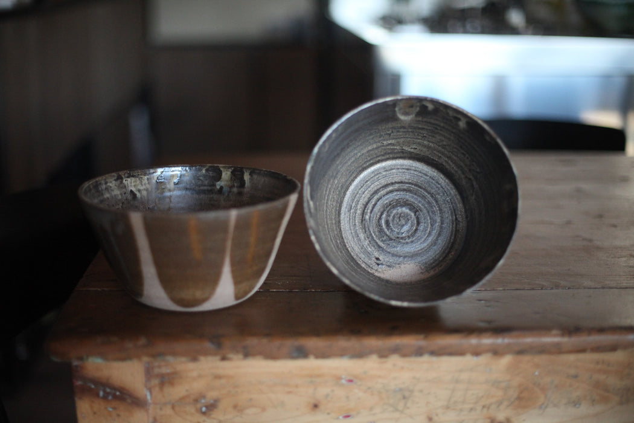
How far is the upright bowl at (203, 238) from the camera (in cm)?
46.8
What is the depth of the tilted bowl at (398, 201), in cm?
57.0
